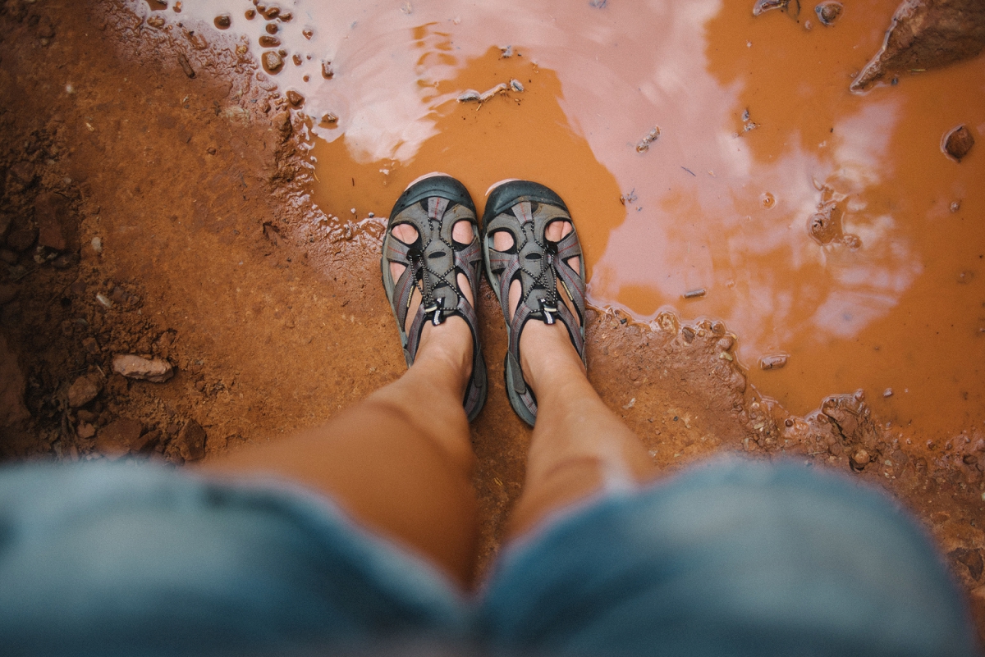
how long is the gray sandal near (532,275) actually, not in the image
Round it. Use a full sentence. The actual length of the gray sandal near (532,275) is close to 0.26 m.
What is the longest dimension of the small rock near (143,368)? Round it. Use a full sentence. Measured along its longest side, the small rock near (143,368) is about 0.06 m.
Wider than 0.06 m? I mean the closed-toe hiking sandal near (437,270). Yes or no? yes
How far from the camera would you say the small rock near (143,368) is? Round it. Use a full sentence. From the viewpoint of this photo, the small rock near (143,368) is 0.58 m away.
